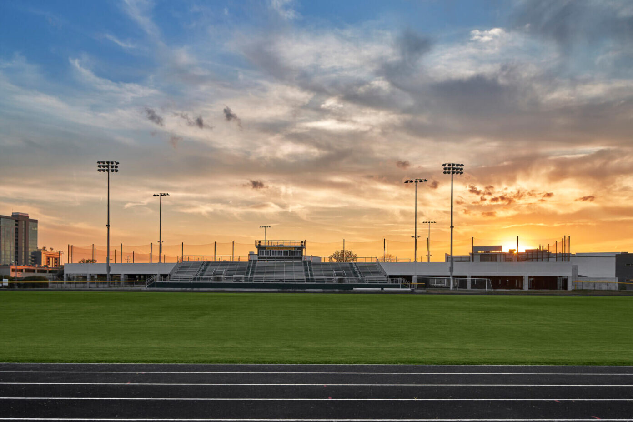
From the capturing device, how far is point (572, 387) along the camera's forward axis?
12.2m

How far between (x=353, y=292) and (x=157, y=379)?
150 ft

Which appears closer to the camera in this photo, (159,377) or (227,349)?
(159,377)

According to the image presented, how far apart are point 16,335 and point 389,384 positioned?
1562 centimetres

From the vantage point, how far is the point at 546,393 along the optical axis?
38.2ft

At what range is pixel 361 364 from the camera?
14.5m

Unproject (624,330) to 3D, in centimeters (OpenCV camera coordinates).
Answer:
(1438, 560, 2344)

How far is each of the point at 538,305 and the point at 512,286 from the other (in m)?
43.8

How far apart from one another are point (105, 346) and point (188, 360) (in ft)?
14.0

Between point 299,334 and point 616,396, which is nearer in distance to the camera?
point 616,396

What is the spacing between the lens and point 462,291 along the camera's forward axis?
196ft

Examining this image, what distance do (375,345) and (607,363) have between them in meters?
7.24

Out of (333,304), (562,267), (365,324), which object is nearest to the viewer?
(365,324)

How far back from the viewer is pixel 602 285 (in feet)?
241

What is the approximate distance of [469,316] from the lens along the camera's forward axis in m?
28.8

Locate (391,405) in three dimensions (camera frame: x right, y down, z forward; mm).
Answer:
(1599, 4143, 10537)

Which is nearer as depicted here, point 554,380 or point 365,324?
point 554,380

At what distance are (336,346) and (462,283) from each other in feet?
192

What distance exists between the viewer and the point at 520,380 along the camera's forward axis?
42.1ft

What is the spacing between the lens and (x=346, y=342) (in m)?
18.6

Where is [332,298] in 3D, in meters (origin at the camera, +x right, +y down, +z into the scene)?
(1.41, 7.93, 44.67)

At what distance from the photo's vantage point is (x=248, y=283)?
64245 mm

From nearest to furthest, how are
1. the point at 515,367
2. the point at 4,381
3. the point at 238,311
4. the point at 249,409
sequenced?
the point at 249,409, the point at 4,381, the point at 515,367, the point at 238,311
